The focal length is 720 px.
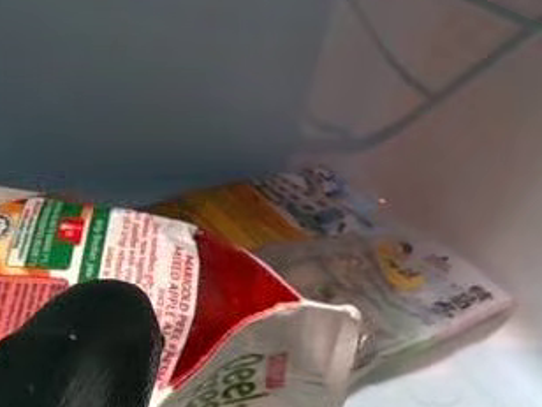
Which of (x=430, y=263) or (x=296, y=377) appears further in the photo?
(x=430, y=263)

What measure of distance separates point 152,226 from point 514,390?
0.180 metres

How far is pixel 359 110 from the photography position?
0.382 m

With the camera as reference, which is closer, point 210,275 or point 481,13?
point 210,275

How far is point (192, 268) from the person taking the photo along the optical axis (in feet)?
0.663

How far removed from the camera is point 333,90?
14.60 inches

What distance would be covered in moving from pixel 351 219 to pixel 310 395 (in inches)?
5.39

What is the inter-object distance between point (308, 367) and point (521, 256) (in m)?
0.157

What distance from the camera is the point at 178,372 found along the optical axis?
181 millimetres

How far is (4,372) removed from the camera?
0.072 meters

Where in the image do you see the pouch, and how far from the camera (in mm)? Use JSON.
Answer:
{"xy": [384, 272], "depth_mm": 314}

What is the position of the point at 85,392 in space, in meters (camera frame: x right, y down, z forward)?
(-0.019, 0.020, 0.075)

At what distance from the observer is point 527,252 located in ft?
1.050

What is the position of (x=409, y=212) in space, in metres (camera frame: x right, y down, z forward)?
(0.072, 0.005, 0.370)

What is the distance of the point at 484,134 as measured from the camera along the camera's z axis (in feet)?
1.105

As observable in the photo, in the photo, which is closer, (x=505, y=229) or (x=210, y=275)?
(x=210, y=275)

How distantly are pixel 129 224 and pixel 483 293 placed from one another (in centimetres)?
17.5

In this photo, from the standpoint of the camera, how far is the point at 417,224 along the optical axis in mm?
362
